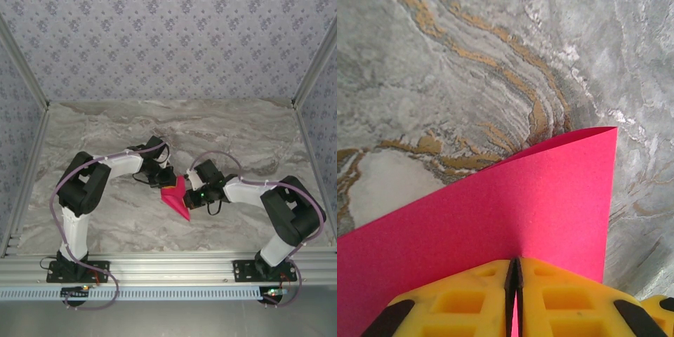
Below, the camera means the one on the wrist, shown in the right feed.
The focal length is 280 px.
The straight-line distance between the gripper tips and the sheet at x=492, y=224 is 0.024 meters.
